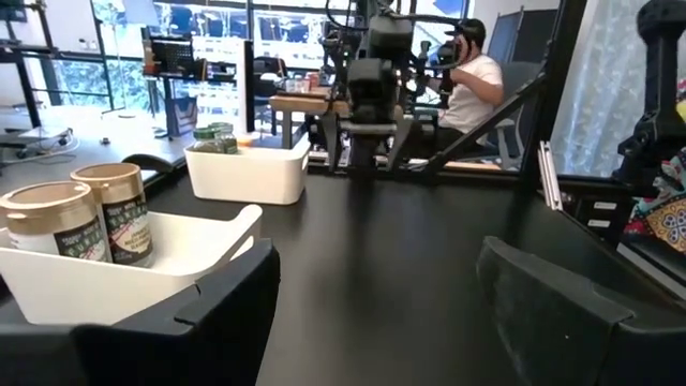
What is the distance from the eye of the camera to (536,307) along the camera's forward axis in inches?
3.02

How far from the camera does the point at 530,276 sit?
3.07 inches

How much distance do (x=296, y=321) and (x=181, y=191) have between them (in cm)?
38.9

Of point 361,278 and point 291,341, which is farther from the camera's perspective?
point 361,278

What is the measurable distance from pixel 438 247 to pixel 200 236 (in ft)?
0.910

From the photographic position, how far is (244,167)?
21.38 inches

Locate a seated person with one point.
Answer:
[471,87]

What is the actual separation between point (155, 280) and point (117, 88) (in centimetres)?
365.2

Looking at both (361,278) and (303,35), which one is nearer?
(361,278)

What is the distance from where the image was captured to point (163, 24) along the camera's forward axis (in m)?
2.879

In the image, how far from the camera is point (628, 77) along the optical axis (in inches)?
97.11

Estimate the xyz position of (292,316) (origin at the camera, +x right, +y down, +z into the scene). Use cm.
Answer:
(-4.7, 10.3, 29.6)

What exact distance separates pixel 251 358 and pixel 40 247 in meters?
0.296

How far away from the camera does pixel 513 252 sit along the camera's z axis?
90 mm

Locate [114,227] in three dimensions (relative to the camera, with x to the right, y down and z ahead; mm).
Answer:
(-228, 31, 337)

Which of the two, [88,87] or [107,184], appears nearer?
[107,184]

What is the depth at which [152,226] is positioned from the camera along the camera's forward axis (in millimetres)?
384

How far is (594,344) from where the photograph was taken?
0.061 m
